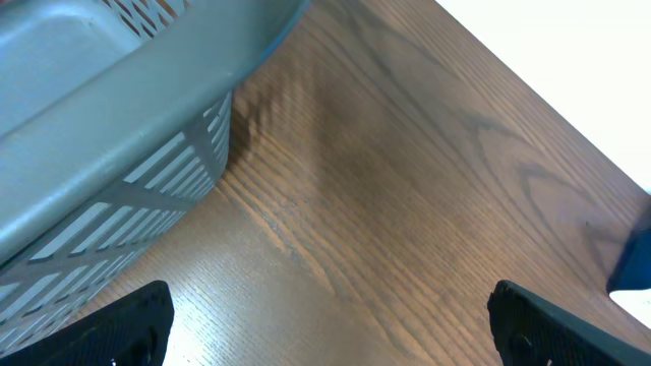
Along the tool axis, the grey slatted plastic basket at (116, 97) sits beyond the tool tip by 0.5 in.
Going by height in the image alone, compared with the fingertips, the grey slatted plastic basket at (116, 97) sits higher.
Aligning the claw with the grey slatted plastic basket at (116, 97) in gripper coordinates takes 2.0 in to the left and 2.2 in up.
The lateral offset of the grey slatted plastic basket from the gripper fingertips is 2.0 in to the left.
